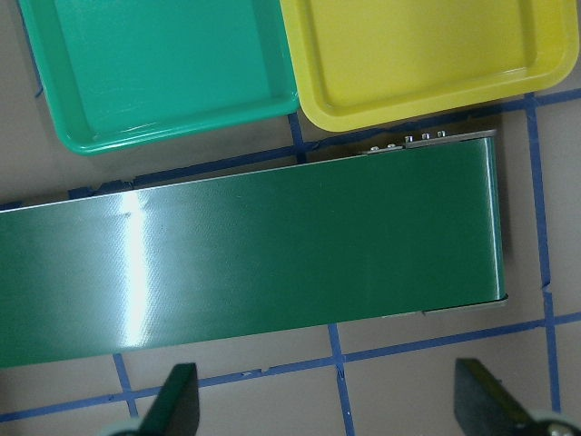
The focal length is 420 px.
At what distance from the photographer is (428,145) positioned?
366 millimetres

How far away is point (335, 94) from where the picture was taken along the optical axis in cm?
42.6

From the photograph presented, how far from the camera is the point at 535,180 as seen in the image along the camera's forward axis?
17.31 inches

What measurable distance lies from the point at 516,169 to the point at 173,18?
38.0 centimetres

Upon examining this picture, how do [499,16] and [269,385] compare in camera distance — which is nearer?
[499,16]

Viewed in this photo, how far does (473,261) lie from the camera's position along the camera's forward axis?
1.257 ft

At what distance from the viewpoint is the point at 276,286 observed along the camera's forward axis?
0.390 metres

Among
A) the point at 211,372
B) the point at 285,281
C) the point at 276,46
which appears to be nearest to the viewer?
the point at 285,281

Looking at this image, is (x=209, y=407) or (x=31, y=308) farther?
(x=209, y=407)

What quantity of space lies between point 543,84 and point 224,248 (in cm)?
33.5

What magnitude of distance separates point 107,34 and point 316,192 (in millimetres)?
263

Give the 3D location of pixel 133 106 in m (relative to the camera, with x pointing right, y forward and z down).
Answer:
(-0.161, 0.430, -0.113)

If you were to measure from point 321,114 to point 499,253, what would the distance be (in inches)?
8.17

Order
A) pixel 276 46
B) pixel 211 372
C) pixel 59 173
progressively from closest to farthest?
pixel 276 46
pixel 59 173
pixel 211 372

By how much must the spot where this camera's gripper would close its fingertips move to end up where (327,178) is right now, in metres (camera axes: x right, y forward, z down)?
(0.019, 0.212, -0.092)

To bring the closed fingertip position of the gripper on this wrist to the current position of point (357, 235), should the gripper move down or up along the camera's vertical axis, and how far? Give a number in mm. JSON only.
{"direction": "up", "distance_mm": 42}

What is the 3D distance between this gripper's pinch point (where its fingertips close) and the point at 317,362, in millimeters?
336

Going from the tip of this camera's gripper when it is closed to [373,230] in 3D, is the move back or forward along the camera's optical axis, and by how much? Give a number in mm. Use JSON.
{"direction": "forward", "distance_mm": 220}

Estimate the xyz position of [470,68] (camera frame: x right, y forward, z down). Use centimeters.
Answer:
(17.8, 42.0, -14.9)

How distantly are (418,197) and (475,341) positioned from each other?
20.6 centimetres

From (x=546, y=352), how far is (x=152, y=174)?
1.565 feet

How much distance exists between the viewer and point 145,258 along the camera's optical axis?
1.272ft

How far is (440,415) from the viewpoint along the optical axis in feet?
1.602

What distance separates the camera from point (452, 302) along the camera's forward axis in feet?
1.273

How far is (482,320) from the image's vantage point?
46.7cm

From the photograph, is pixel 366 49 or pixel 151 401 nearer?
pixel 366 49

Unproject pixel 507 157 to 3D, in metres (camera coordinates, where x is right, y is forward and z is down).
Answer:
(0.222, 0.436, -0.063)
